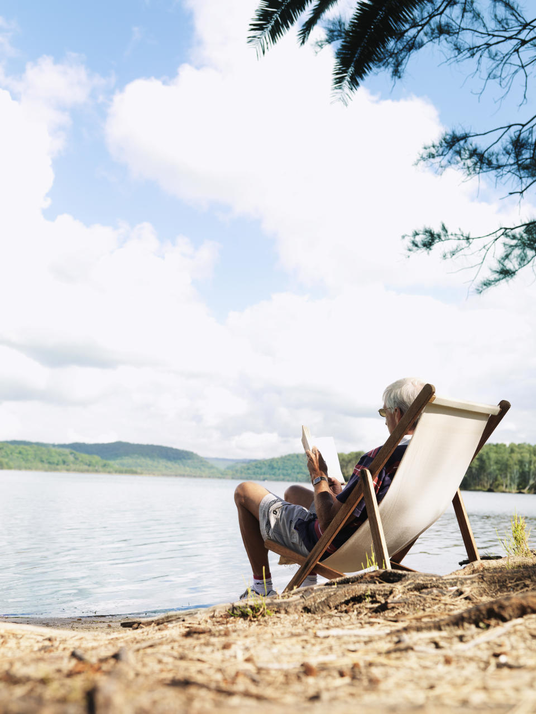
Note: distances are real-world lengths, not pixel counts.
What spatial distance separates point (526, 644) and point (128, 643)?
1271 millimetres

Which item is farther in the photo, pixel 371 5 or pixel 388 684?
pixel 371 5

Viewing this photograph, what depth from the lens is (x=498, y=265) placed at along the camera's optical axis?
5477 millimetres

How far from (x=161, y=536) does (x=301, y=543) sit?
7002mm

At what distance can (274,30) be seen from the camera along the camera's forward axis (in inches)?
187

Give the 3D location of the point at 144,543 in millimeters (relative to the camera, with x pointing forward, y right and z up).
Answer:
(8422, -1965, -2972)

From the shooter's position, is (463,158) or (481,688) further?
(463,158)

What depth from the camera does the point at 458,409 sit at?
2.77 meters

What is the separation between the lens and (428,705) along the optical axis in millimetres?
991

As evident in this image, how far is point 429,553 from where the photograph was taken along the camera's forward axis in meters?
7.06

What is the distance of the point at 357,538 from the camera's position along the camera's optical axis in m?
2.75

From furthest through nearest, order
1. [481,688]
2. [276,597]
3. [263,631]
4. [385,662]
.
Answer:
[276,597]
[263,631]
[385,662]
[481,688]

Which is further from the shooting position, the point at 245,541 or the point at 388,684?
the point at 245,541

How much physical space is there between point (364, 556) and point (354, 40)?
166 inches

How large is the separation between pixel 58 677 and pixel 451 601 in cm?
136

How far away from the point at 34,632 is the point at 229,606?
0.79 meters

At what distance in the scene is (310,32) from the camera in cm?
502

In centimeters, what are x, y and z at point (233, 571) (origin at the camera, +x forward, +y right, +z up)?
(607, -40, -247)

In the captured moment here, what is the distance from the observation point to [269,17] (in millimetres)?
4730

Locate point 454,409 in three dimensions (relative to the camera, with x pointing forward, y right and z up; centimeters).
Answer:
(275, 97, -27)

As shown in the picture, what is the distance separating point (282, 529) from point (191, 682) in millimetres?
2003

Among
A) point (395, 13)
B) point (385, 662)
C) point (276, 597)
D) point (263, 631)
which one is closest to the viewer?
point (385, 662)

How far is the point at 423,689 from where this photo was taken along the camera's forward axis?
3.58 ft
